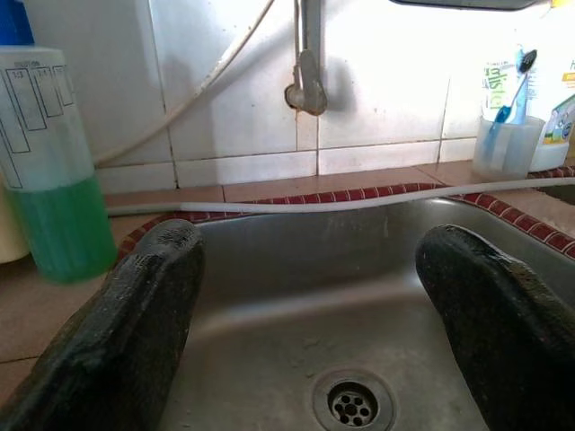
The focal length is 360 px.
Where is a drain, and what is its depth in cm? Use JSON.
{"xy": [352, 399], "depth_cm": 37.3}
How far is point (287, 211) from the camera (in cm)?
41.5
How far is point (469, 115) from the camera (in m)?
0.529
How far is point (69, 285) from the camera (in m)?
0.284
